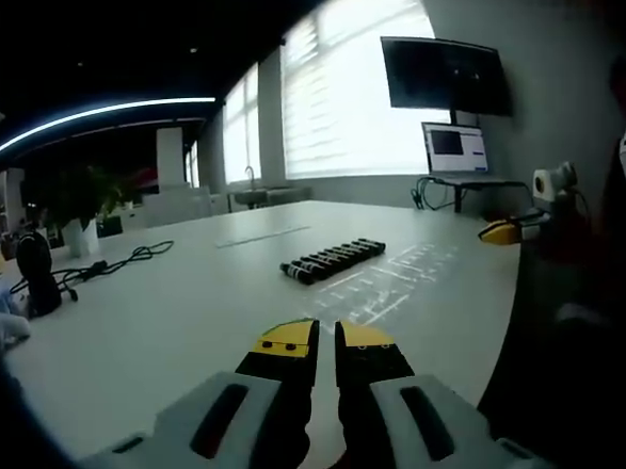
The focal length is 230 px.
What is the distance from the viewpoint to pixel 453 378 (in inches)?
5.09

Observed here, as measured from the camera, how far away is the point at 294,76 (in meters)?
2.222

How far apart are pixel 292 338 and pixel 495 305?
10.46 inches

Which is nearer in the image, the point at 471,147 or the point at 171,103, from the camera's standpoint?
the point at 471,147

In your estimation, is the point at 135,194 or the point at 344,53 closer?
the point at 344,53

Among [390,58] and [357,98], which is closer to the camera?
[390,58]

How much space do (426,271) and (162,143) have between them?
5.759 meters

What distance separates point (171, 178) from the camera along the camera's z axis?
4.449 meters

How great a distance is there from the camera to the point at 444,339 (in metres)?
0.182

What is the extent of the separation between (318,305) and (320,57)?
251.4cm

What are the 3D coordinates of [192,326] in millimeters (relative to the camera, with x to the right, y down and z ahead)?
(-163, 124, 255)

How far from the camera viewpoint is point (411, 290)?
0.300 m

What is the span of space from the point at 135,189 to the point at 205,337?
18.430 ft

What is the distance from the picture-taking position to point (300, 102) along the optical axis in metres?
2.248

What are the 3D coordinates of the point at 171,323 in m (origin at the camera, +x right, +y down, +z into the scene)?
(-0.204, 0.127, 0.259)

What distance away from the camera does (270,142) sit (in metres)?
2.822

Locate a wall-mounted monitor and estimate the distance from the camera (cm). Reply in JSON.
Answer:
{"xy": [447, 75], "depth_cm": 77.6}

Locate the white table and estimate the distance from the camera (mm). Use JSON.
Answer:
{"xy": [167, 317], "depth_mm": 275}

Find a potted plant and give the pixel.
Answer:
[77,206]

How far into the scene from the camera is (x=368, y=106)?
1628mm

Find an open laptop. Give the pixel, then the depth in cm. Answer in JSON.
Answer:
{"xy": [456, 147], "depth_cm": 94.1}
